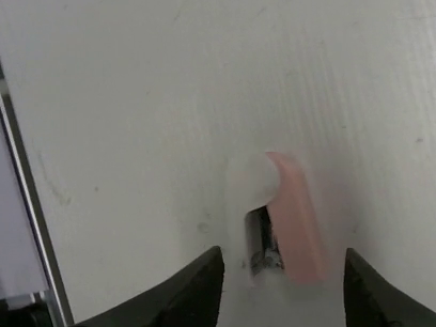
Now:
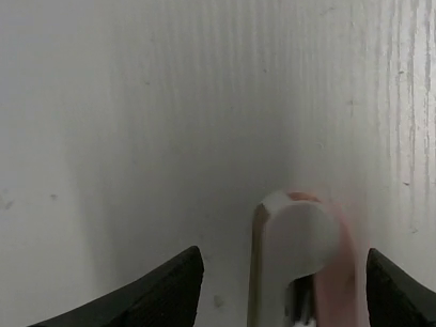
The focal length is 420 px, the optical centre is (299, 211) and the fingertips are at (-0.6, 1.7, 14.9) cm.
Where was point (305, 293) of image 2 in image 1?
[267, 224]
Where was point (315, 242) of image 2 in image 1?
[262, 182]
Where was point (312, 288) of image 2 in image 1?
[269, 218]
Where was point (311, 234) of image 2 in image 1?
[258, 175]
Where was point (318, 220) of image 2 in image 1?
[261, 166]
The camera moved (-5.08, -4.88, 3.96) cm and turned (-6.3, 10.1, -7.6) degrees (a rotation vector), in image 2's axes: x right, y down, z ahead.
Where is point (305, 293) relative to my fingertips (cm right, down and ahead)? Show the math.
Same point in image 1: (267, 224)
Lens distortion: small
Without the rotation = (267, 224) rotated by (6.3, -10.1, 7.6) degrees = (192, 168)
Shift in y = 168 - 293 = -125 px
Pixels from centre = 168 - 211 = -43 px
Depth = (focal length * move down - pixels from centre * move ahead) / shift = (420 * (-4.88) - (-43) * 3.96) / (-125) = (-2049.6 - (-170.28)) / (-125) = -1879.32 / (-125) = 15.0 cm
Right of the camera = (x - centre x) * depth / focal length = (305 - 299) * 15.0 / 420 = 0.2 cm
Down from the camera = (y - centre y) * depth / focal length = (293 - 211) * 15.0 / 420 = 2.9 cm
From the fingertips = (right, down, depth) - fingertips = (0.2, 2.9, 15.0) - (-0.6, 1.7, 14.9) = (0.8, 1.2, 0.1) cm
Is that point where the fingertips would close? yes
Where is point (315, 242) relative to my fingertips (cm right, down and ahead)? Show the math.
Same point in image 1: (262, 182)
Lens distortion: small
Without the rotation = (262, 182) rotated by (6.3, -10.1, 7.6) degrees = (192, 123)
Shift in x = 192 - 315 = -123 px
Pixels from centre = 192 - 299 = -107 px
Depth = (focal length * move right - pixels from centre * move ahead) / shift = (420 * (-5.08) - (-107) * 3.96) / (-123) = (-2133.6 - (-423.72)) / (-123) = -1709.88 / (-123) = 13.9 cm
Right of the camera = (x - centre x) * depth / focal length = (315 - 299) * 13.9 / 420 = 0.5 cm
Down from the camera = (y - centre y) * depth / focal length = (242 - 211) * 13.9 / 420 = 1.0 cm
From the fingertips = (right, down, depth) - fingertips = (0.5, 1.0, 13.9) - (-0.6, 1.7, 14.9) = (1.1, -0.7, -1.0) cm
Is that point where the fingertips would close? maybe
